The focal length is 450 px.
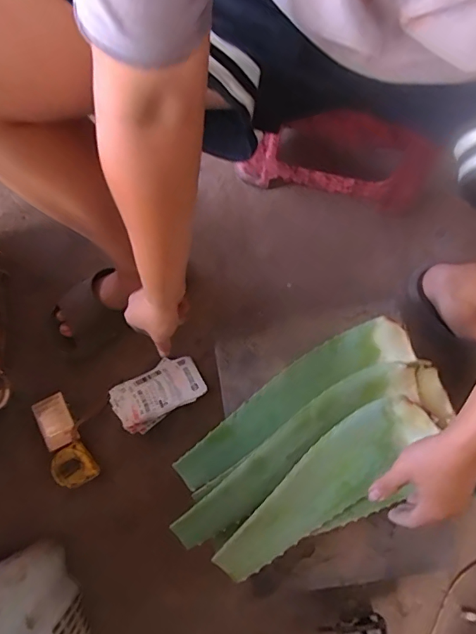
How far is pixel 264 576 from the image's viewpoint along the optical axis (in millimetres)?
652

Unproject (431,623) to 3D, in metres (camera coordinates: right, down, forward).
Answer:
(0.311, 0.493, 0.719)

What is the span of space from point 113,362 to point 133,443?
147 millimetres

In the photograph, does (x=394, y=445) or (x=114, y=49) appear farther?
(x=394, y=445)

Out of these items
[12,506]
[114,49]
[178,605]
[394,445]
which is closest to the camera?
[114,49]

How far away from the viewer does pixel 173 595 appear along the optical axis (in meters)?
0.742

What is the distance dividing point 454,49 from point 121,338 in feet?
2.118

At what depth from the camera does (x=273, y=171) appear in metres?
0.809

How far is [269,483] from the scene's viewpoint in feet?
2.075

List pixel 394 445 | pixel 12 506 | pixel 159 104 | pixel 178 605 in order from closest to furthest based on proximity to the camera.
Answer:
pixel 159 104
pixel 394 445
pixel 178 605
pixel 12 506

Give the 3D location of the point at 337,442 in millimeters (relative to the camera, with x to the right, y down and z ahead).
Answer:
(136, 172, 614)

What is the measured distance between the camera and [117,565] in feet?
2.401

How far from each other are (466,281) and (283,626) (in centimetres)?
62.9

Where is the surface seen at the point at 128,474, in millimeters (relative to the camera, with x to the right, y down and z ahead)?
(-192, 275, 781)

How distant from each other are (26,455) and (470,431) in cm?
74.7

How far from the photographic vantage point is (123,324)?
2.619ft

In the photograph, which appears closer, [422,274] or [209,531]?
[209,531]

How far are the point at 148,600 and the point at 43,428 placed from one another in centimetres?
33.6

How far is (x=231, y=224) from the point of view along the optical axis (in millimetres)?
869

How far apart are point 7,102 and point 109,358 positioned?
466 millimetres

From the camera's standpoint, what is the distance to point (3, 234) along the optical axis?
86.6cm

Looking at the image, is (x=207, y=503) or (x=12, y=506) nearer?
(x=207, y=503)

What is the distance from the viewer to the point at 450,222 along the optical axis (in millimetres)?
731
